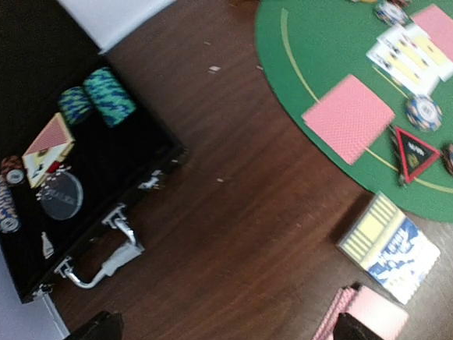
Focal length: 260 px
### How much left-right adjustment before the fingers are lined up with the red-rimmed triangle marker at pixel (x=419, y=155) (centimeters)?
The horizontal offset in the image from the tool tip to the red-rimmed triangle marker at pixel (x=419, y=155) is 20.1 centimeters to the right.

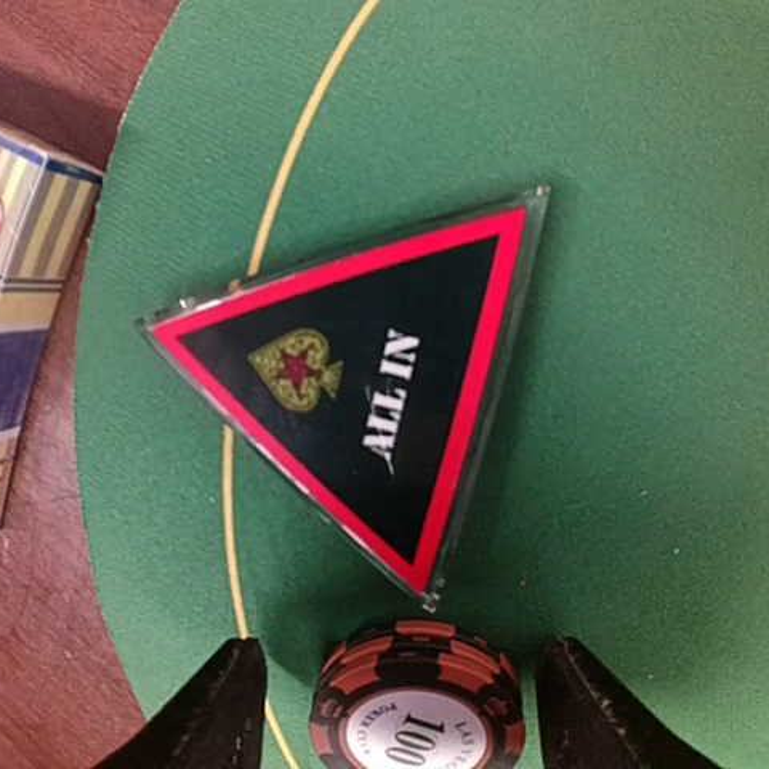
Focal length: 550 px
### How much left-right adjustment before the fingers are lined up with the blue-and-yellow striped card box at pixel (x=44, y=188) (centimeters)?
The horizontal offset in the image from the tool tip to the blue-and-yellow striped card box at pixel (x=44, y=188) is 6.2 centimeters to the left.

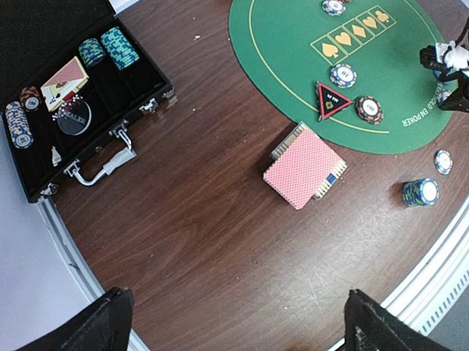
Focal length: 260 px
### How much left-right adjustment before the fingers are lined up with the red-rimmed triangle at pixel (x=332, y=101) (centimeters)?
The horizontal offset in the image from the tool tip to the red-rimmed triangle at pixel (x=332, y=101) is 14.7 centimeters to the right.

